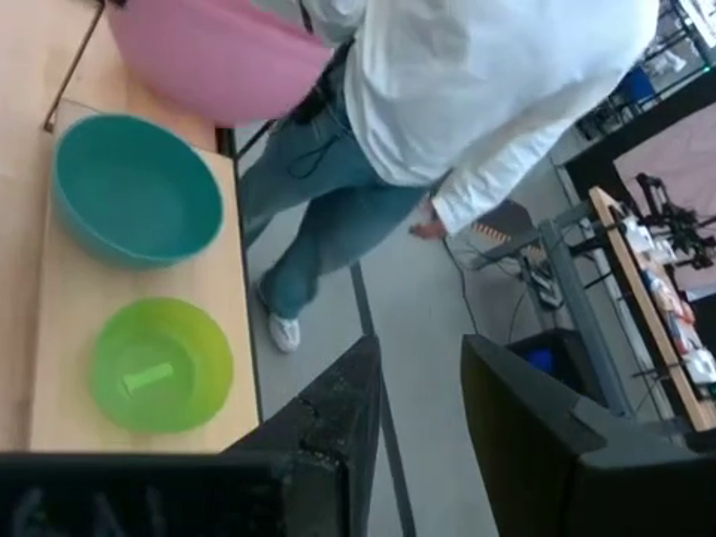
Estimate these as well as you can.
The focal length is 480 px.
### If you read the photo like a line of English text, does the teal bowl at pixel [136, 194] come before or after the middle?
before

### Which side edge of the frame is the teal bowl at pixel [136, 194] farthest from: left or right?
right

